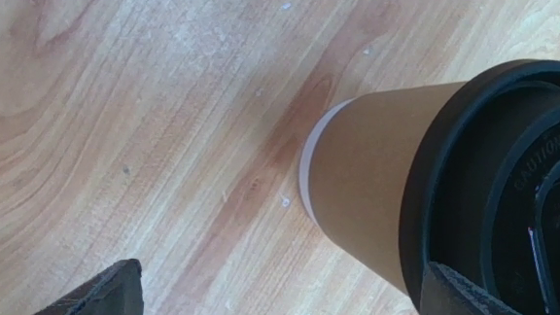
does point 117,296 sit closer to the lens than point 469,139 does
Answer yes or no.
Answer: yes
does point 511,83 sit closer to the lens than point 95,79 does
Answer yes or no.
Answer: yes
does point 426,106 sit closer to the lens than point 170,198 does
Answer yes or no.
Answer: yes
Please give distance of point 170,198 from the tan cup at 368,189.
Answer: about 3.0 in
What depth would a depth sensor at the camera report for the tan cup at 368,189?
Answer: about 7.5 in
